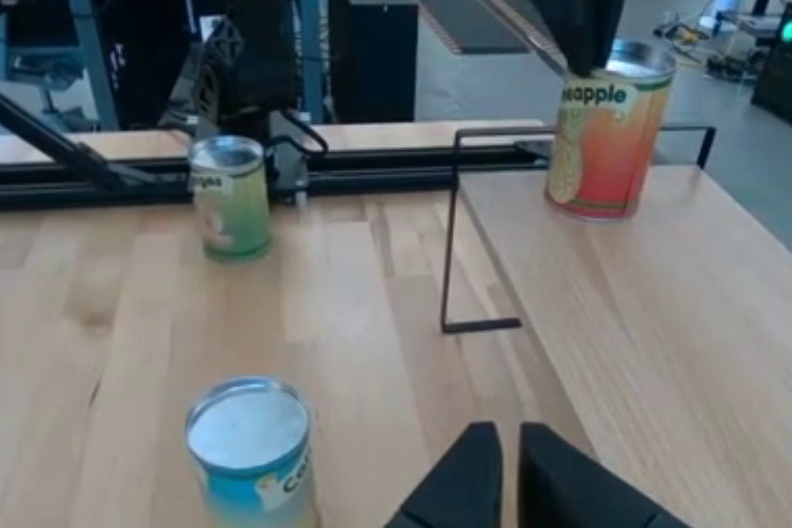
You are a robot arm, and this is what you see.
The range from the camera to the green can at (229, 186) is 60.0 cm.
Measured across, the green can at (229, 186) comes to 6.6 cm.
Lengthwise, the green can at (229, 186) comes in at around 11.6 cm.
